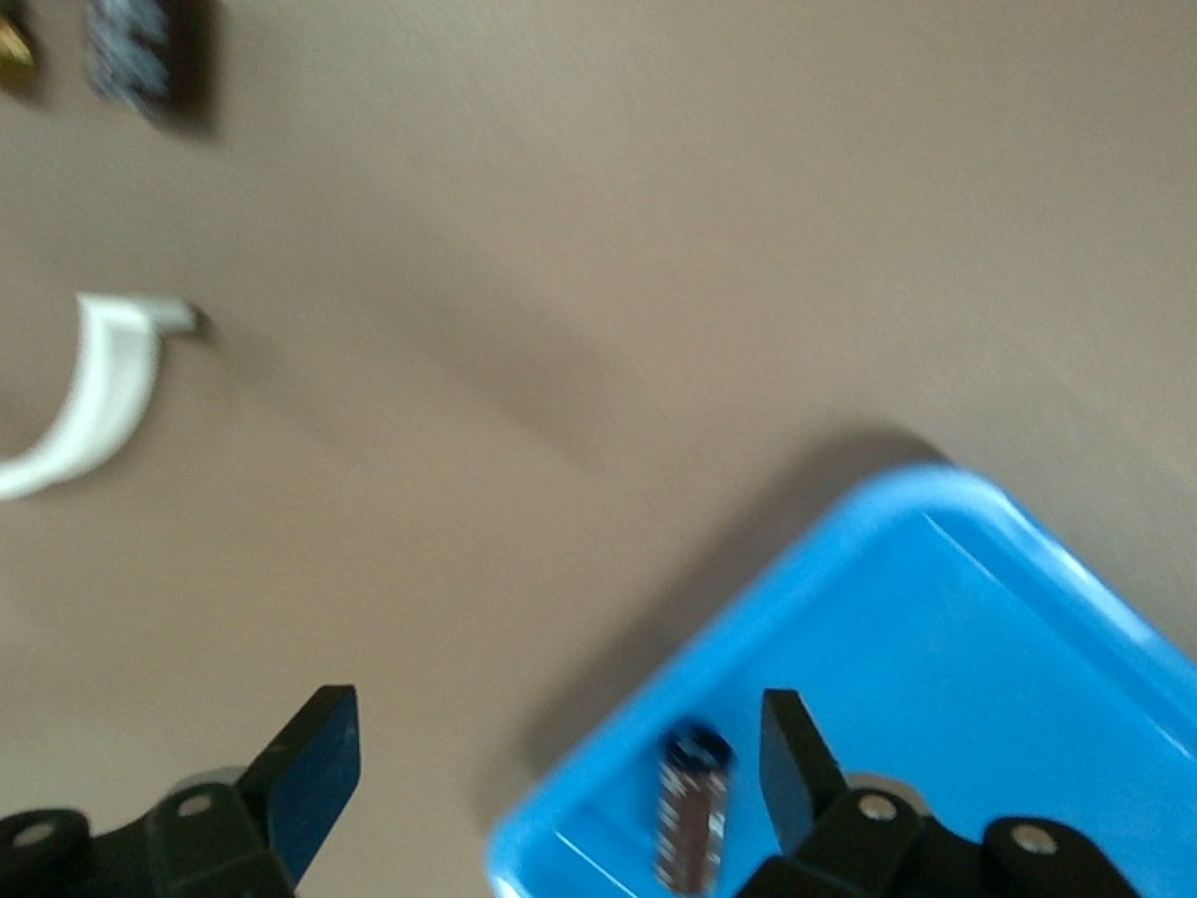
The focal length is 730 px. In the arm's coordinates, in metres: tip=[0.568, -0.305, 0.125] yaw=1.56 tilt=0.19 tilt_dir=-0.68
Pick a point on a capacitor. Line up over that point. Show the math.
Capacitor: at (696, 762)
Where the gripper would land: (616, 536)
Gap right in the image ≈ 0.032 m
Gap up in the image ≈ -0.088 m
Image right, in the arm's axes = (cos(yaw), sin(yaw)) = (cos(1.56), sin(1.56)) = (0.011, 1.000)
Image up, in the arm's axes = (-sin(yaw), cos(yaw)) = (-1.000, 0.011)
Move = gap right * image right + gap up * image up = 0.032 * (0.011, 1.000) + (-0.088) * (-1.000, 0.011) = (0.088, 0.031) m
Goal = tip + move = (0.568, -0.305) + (0.088, 0.031) = (0.656, -0.274) m
Distance to move = sqrt(0.088^2 + 0.031^2) = 0.093 m
Lined up before the move (within 0.02 m)? 0.093 >= 0.02, so no
